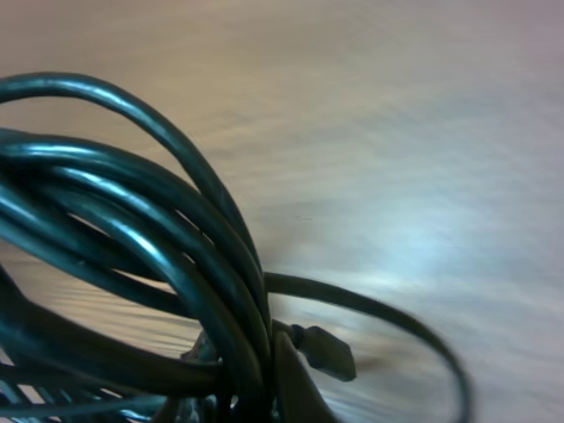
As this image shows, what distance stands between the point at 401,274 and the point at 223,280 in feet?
0.580

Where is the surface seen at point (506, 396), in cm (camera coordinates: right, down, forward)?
(11.7, 9.6, 20.8)

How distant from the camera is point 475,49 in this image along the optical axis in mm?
253

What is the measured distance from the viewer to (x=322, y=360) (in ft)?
0.708

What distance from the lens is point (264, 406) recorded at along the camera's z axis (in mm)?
76

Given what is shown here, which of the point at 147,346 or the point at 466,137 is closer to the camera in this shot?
the point at 466,137

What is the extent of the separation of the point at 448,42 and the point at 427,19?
23 mm

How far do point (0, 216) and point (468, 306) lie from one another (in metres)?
0.225

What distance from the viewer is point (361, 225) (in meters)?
0.247

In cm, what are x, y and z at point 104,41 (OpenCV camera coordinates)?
(-16.5, -15.8, 34.6)

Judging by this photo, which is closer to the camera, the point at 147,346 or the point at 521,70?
the point at 521,70

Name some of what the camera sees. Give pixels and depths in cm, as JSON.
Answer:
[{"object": "small black plug", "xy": [330, 353], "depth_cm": 21.8}]

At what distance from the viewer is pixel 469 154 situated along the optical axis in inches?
9.44

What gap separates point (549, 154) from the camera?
9.00 inches

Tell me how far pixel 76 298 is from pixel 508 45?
1.145 feet

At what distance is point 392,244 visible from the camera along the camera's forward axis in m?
0.239

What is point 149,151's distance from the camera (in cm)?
30.4
